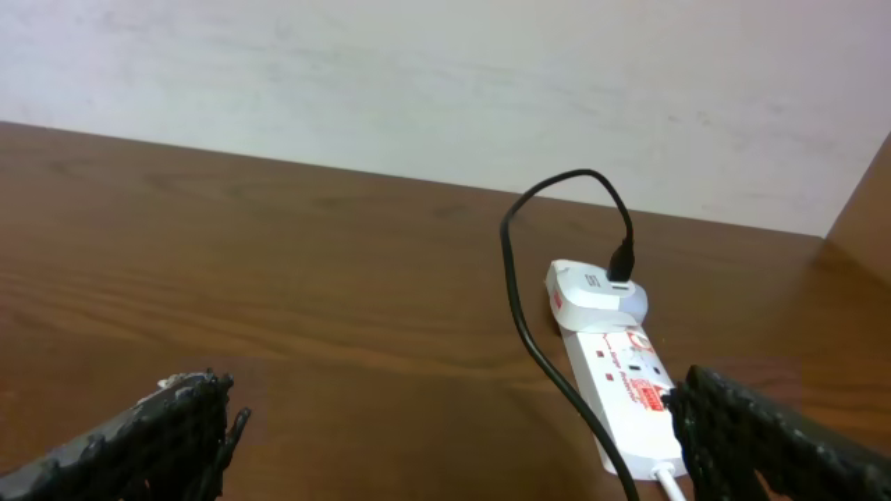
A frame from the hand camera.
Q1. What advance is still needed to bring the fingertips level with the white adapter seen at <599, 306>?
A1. Around 0.215 meters.

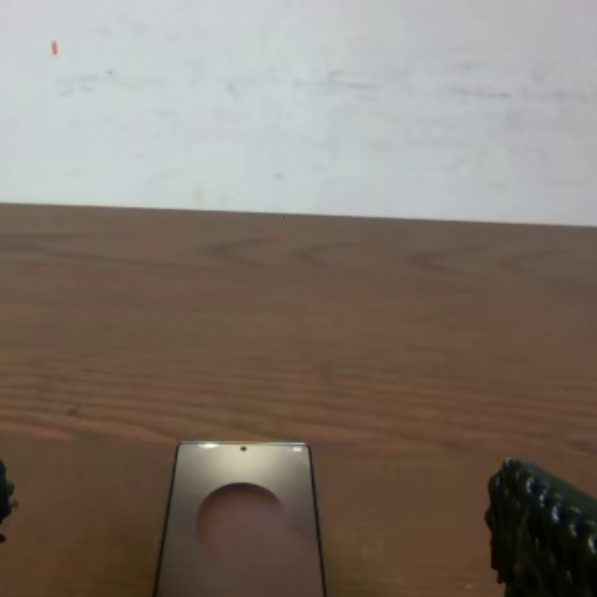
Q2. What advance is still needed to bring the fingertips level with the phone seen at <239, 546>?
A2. Around 0.113 meters.

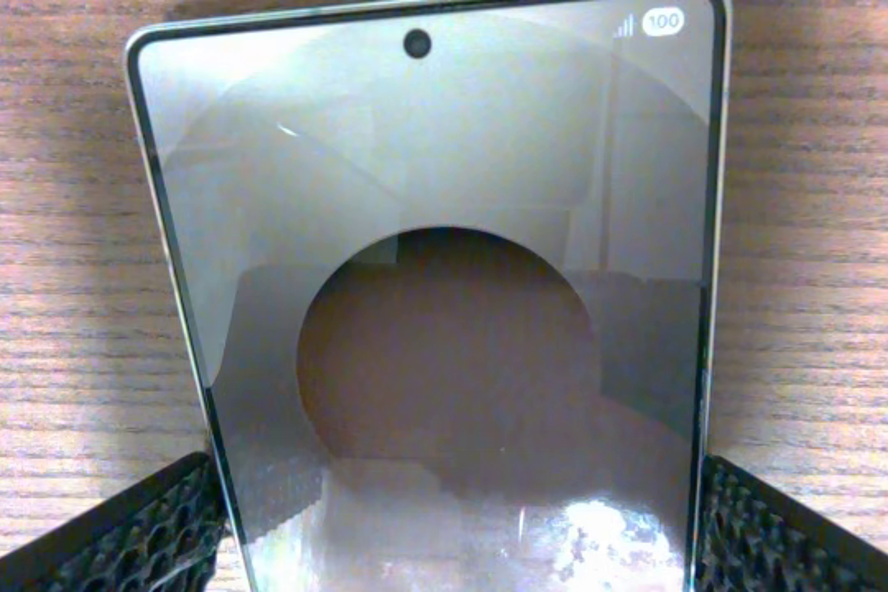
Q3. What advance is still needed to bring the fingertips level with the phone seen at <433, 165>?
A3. Around 0.006 meters.

